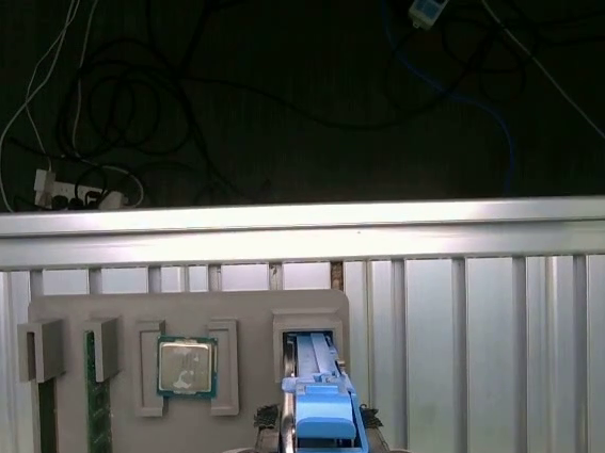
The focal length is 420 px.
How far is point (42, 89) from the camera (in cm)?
112.0
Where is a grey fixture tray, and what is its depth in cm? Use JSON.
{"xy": [251, 309], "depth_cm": 26.7}
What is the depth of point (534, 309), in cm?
27.3
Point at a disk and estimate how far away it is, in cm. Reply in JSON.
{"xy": [325, 432], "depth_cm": 12.2}
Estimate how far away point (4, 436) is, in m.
0.276
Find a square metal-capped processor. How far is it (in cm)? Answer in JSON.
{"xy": [187, 366], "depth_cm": 25.6}
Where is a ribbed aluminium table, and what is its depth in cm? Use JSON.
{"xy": [480, 353], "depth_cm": 27.4}
